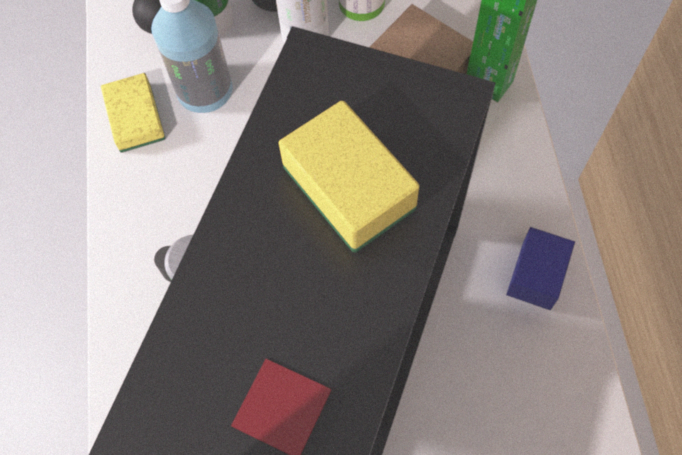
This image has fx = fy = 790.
Let me know the depth of the block @ (540, 269).
A. 0.169 m B. 0.815 m C. 0.371 m D. 1.791 m
B
Let me know the depth of the sponge @ (349, 175).
A. 0.550 m B. 1.028 m C. 1.919 m
A
Let me know the depth of the point at (251, 237).
A. 1.122 m B. 0.296 m C. 0.576 m D. 0.152 m
C
Let me know the depth of the bottle @ (192, 55).
A. 1.500 m B. 0.853 m C. 0.485 m
B
Let me know the depth of the point at (467, 151).
A. 1.181 m B. 0.600 m
B
